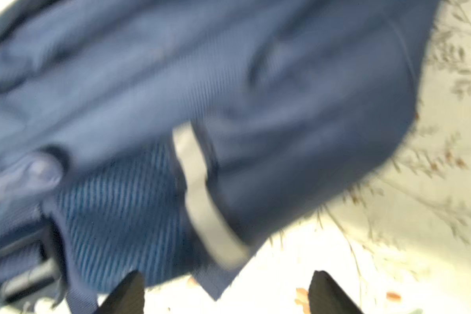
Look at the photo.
Query: Compute the distance from the fingertips to the bag at (x=191, y=85).
Result: 68 mm.
